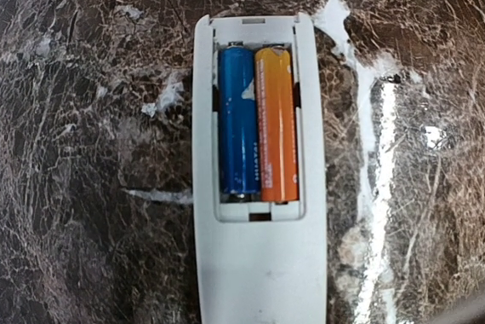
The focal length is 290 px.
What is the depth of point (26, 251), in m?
0.103
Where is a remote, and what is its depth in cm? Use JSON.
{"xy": [259, 273], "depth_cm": 7.5}
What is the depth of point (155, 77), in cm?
9.9
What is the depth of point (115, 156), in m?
0.100
